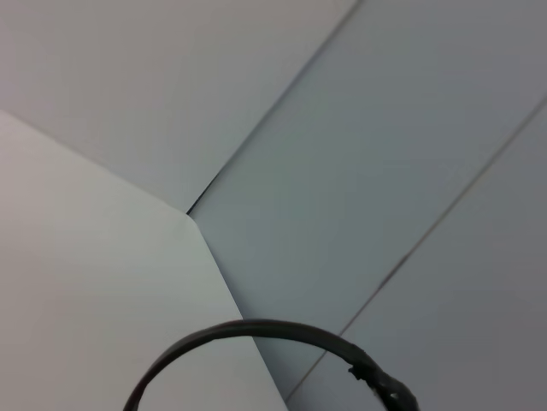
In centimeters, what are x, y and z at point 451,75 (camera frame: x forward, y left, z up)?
(60.2, -19.9, 15.1)

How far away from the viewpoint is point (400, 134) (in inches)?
24.49

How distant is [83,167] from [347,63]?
39.4 centimetres

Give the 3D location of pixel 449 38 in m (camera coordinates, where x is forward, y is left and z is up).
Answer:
(0.624, -0.203, 0.200)

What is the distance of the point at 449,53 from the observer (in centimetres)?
61.7

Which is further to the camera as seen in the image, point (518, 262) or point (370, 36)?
point (370, 36)

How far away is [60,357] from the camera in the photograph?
374 mm

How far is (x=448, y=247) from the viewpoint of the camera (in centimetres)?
51.7

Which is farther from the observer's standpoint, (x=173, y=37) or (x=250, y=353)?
(x=173, y=37)

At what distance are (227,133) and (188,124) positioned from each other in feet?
0.211

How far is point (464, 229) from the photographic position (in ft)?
1.682

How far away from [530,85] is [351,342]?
0.320 meters

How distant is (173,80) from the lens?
0.742 m

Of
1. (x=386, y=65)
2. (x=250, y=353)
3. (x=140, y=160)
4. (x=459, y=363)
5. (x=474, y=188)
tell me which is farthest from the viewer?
(x=140, y=160)

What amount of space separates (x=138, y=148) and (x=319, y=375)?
16.78 inches

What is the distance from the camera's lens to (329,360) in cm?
56.2

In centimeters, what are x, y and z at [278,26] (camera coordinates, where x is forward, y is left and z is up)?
(75.6, 0.1, 26.1)

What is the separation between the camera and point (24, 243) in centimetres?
46.0

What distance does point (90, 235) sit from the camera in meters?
0.559

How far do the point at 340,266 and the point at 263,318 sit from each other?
128 mm

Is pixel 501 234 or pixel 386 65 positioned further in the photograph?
pixel 386 65

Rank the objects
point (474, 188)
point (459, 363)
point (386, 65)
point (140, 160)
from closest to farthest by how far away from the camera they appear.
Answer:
point (459, 363)
point (474, 188)
point (386, 65)
point (140, 160)

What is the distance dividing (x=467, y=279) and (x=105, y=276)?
348 mm
